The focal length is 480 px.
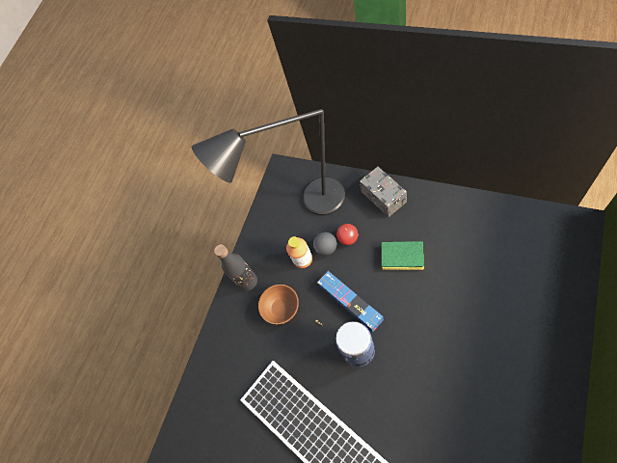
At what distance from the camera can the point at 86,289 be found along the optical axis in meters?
2.383

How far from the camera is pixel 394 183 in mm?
1382

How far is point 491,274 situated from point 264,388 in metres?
0.669

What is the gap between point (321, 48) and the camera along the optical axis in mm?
1421

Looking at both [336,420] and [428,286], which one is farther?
[428,286]

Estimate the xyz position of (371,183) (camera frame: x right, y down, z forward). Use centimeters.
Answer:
(18.3, -13.8, 139.6)

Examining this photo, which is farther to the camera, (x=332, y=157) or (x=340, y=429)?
(x=332, y=157)

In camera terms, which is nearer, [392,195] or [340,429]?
[340,429]

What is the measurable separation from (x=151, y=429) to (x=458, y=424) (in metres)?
1.395

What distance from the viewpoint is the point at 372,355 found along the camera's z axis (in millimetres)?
1217

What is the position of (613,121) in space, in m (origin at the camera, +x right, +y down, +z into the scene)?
(0.836, -0.302, 1.320)

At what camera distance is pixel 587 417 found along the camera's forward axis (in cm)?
109.0

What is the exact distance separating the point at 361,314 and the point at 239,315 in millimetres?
349

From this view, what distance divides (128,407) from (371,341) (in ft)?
4.638

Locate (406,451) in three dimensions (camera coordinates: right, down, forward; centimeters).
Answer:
(23.1, 52.1, 114.0)

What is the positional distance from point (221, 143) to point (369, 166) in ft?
3.217

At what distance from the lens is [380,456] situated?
3.720 ft

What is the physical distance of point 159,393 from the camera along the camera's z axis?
2.088 meters

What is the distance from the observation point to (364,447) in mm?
1148

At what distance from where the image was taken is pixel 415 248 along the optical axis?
52.19 inches

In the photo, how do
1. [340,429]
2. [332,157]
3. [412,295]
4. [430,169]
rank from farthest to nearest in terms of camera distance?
[332,157], [430,169], [412,295], [340,429]

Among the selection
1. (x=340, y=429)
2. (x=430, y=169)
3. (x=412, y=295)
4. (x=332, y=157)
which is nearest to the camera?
(x=340, y=429)

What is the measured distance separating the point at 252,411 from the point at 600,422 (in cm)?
79.0
